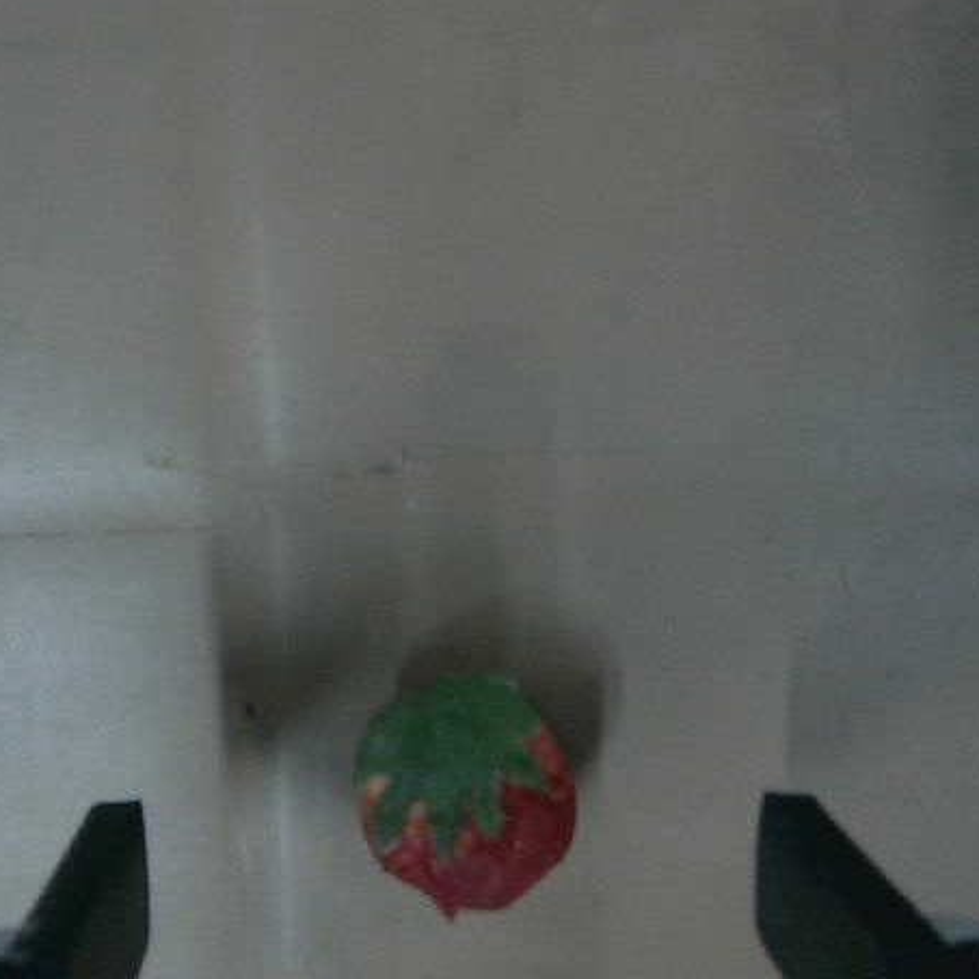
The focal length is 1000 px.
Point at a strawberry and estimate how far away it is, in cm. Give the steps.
Location: (465, 783)
Endpoints: (391, 703), (533, 883)
Apparent size = √((533 − 391)² + (883 − 703)²) = 229 px
Actual size ≈ 3.2 cm
Depth = focal length × actual size ÷ apparent size = 1000 × 3.2 ÷ 229 = 14.0 cm
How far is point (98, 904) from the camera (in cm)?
12.0
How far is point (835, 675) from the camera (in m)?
0.164
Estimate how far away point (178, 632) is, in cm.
16.3
